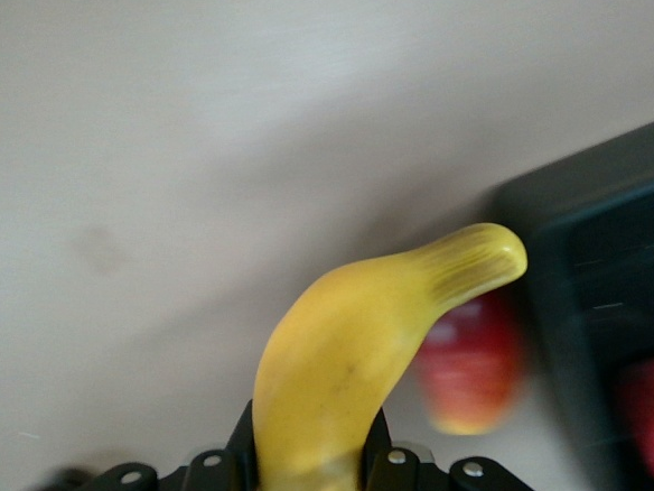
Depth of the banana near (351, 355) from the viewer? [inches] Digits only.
4.7
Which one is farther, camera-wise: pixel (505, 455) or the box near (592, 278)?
pixel (505, 455)
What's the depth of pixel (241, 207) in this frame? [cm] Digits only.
26.5
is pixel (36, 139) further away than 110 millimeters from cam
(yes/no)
yes
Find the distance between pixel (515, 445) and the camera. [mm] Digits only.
314
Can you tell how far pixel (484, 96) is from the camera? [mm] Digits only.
242
